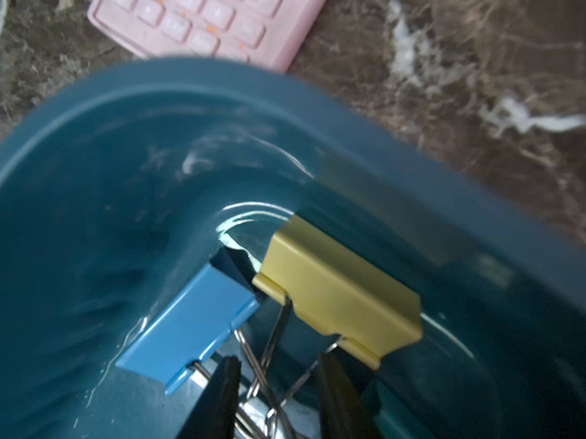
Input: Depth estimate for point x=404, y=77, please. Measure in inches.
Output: 4.0
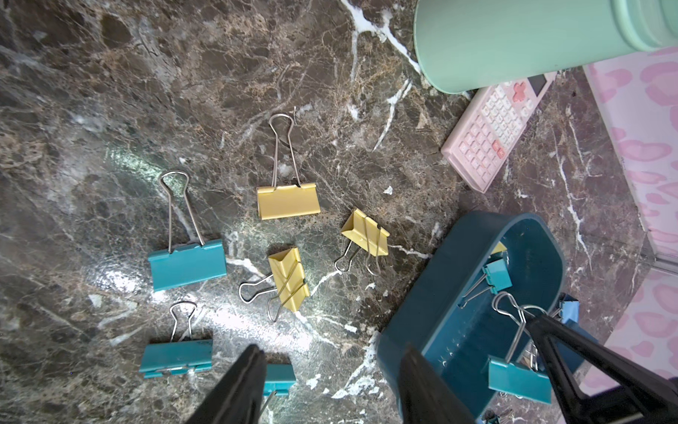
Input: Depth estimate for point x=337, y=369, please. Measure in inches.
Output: 11.4
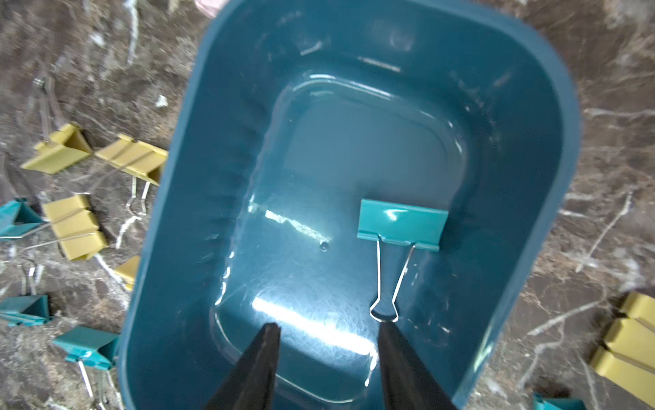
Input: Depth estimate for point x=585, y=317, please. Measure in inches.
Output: 5.6
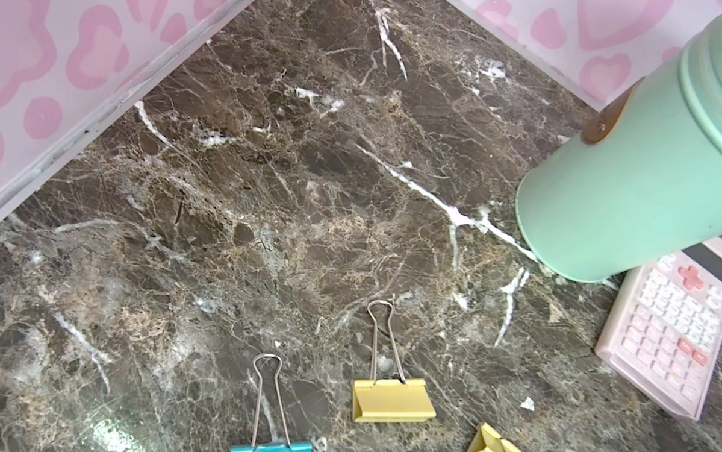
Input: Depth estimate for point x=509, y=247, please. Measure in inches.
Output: 14.2
